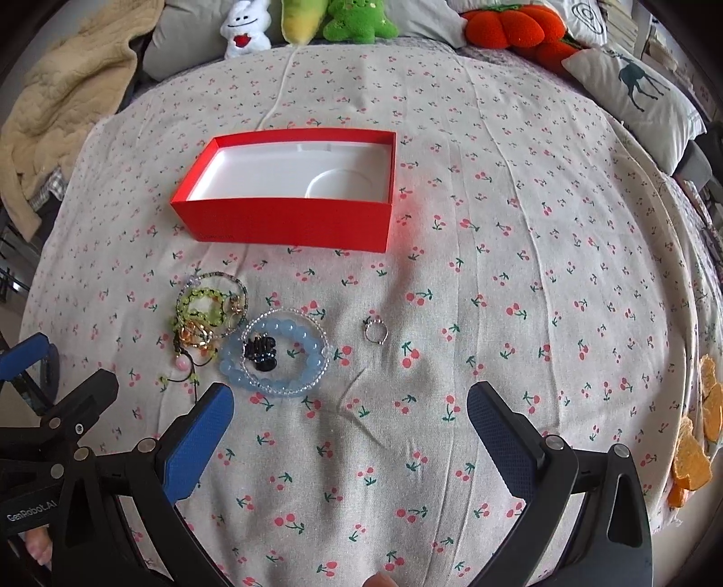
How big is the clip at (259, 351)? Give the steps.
True size ≈ 2.5 cm
Edge pixels: (258, 335), (261, 371)
Size in the image = sqrt((261 - 258)^2 + (371 - 335)^2) = 36 px
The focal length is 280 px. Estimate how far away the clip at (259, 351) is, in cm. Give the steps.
Depth = focal length * true size / size in the image = 280 * 2.5 / 36 = 19.4 cm
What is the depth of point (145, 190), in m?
0.266
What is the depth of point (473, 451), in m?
0.145
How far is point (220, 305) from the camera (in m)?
0.205
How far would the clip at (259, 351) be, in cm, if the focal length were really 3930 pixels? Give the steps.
Depth = focal length * true size / size in the image = 3930 * 2.5 / 36 = 272.9 cm
